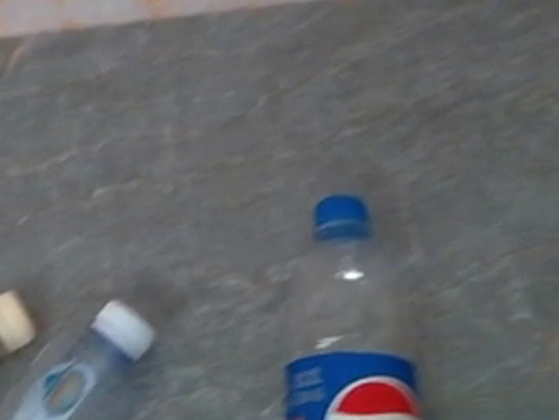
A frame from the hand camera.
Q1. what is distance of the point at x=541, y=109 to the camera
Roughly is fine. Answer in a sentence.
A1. The camera depth at the point at x=541, y=109 is 20 inches.

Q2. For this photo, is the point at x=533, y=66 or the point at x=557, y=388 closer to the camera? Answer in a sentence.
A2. The point at x=533, y=66 and the point at x=557, y=388 differ in depth, and the closer of them is the point at x=557, y=388.

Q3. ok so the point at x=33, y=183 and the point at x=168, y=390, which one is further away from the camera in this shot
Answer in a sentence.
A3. Measured from the camera, the farther of the point at x=33, y=183 and the point at x=168, y=390 is the point at x=33, y=183.

